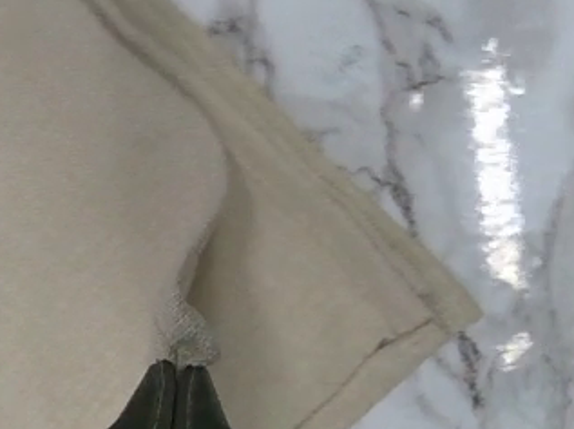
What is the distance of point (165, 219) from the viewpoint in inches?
7.32

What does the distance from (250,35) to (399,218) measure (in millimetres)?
60

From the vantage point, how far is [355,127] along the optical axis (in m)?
0.18

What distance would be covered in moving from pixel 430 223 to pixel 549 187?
0.100ft

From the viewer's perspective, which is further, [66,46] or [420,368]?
[420,368]

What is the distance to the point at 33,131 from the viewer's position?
182 mm

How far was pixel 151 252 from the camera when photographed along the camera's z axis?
0.19m

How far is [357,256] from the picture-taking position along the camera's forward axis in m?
0.19

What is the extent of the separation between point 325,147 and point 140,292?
0.204 feet

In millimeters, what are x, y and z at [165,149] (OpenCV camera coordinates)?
(-31, -17, 183)

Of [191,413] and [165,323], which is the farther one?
[165,323]

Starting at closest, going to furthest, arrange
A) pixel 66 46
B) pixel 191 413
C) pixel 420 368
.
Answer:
pixel 191 413
pixel 66 46
pixel 420 368

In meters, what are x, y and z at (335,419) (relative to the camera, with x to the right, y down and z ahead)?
(0.014, 0.058, 0.199)

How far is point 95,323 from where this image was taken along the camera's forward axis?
0.19 metres

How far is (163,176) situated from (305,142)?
3.7cm

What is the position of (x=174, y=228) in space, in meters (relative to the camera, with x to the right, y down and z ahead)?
(-0.030, 0.004, 0.186)

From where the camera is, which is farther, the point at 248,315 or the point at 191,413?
the point at 248,315

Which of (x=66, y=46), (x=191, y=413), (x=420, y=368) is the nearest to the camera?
(x=191, y=413)

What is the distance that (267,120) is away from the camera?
0.18m

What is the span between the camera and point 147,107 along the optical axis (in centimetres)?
18.1

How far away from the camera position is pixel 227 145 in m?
0.18

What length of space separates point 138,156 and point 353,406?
0.298ft

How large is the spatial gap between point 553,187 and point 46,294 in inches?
5.36
